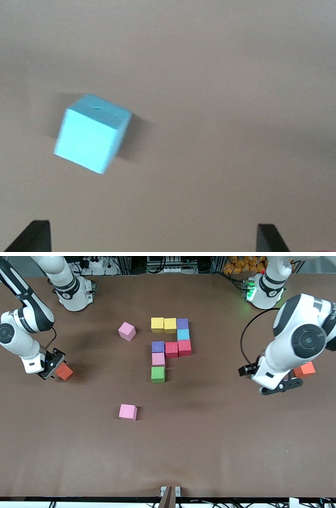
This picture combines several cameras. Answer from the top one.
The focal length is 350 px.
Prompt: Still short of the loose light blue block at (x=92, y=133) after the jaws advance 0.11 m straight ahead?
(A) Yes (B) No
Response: A

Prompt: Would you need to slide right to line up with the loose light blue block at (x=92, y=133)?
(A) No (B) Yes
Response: A

